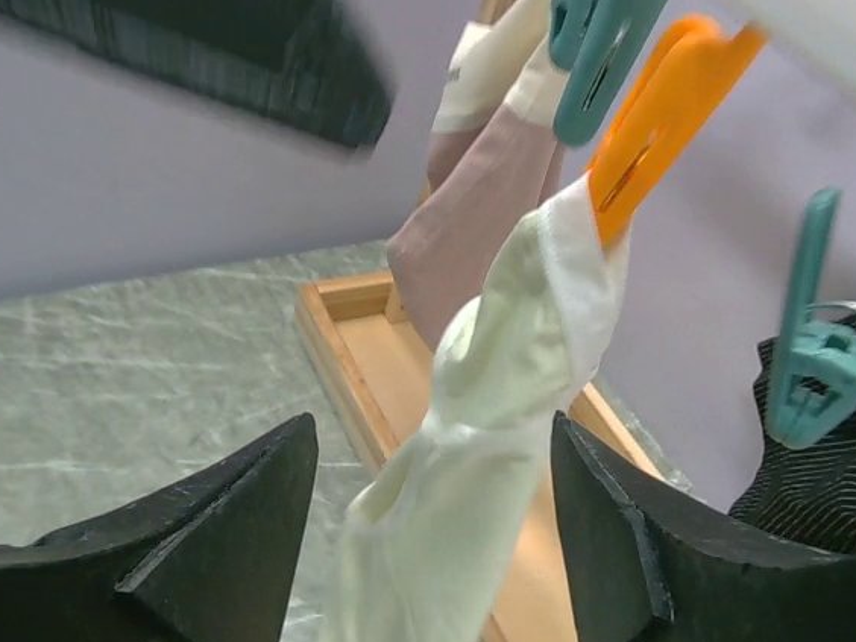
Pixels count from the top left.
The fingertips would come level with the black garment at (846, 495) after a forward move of 0.083 meters.
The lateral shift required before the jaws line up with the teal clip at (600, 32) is 0.050 meters to the right.
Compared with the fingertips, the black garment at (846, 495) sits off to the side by 0.240 meters to the right.
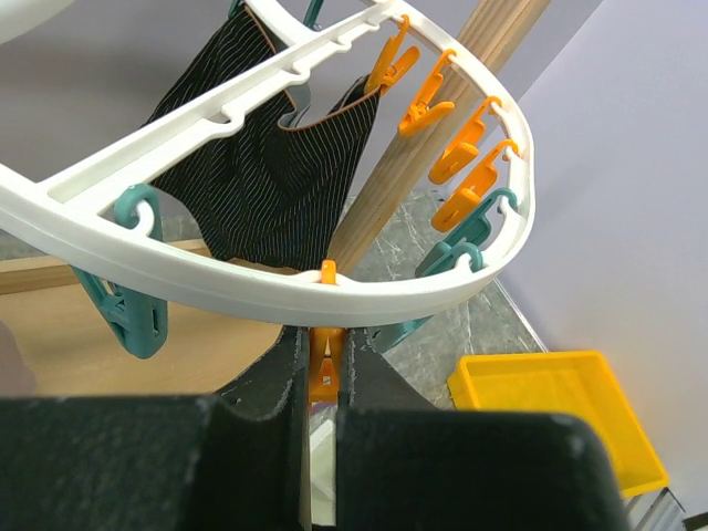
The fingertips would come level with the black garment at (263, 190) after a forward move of 0.268 meters.
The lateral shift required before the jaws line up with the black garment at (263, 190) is 0.090 meters to the left.
